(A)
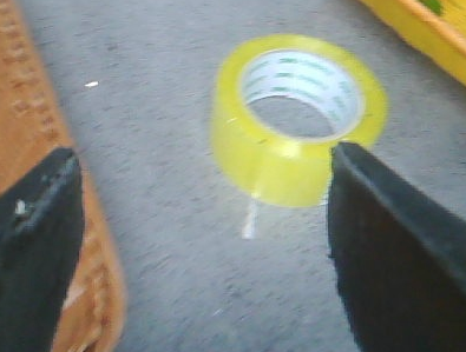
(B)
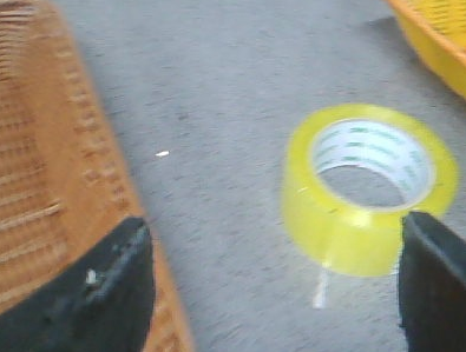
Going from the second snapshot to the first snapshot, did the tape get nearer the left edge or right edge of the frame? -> left edge
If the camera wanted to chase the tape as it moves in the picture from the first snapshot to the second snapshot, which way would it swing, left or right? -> right
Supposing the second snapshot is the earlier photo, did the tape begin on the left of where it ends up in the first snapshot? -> no
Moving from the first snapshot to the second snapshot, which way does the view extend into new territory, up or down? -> up
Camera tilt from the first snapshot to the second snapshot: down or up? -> up
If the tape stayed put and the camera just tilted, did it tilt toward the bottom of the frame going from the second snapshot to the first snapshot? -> yes
